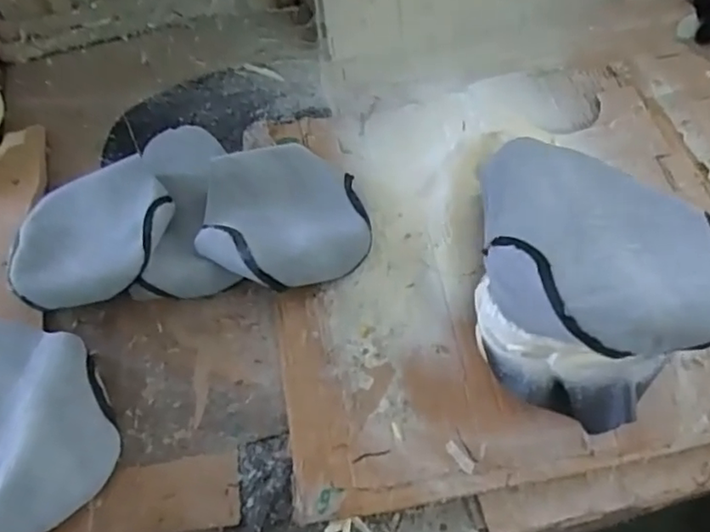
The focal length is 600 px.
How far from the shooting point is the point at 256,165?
2.666ft

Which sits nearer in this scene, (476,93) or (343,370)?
(343,370)

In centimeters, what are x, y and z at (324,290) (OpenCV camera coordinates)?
(-3.9, 3.1, 75.8)

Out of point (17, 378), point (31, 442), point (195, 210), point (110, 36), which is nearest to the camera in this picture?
point (31, 442)

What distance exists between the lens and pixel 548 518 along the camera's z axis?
0.651 metres

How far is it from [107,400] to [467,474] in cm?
41.5

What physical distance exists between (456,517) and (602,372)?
0.221 meters

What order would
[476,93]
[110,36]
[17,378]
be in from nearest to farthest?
[17,378] < [476,93] < [110,36]

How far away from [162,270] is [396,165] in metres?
0.351

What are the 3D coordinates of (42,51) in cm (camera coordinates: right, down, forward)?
(-52.7, -36.2, 99.1)

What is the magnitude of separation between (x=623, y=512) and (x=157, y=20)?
0.994m

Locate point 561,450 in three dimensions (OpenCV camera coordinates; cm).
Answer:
(22.1, 19.9, 66.0)

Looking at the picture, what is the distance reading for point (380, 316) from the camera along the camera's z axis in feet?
2.428

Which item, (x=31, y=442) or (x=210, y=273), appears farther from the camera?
(x=210, y=273)

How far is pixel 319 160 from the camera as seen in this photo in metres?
0.845

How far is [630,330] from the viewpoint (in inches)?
20.46

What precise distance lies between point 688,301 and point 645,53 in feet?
2.074

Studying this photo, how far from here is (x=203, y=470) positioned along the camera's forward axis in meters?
0.667

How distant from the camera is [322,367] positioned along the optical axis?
2.324 feet

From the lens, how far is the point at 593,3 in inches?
40.72

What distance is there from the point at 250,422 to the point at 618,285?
41.6 centimetres

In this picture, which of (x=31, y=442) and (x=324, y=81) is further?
(x=324, y=81)

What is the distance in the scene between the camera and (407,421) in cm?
68.0
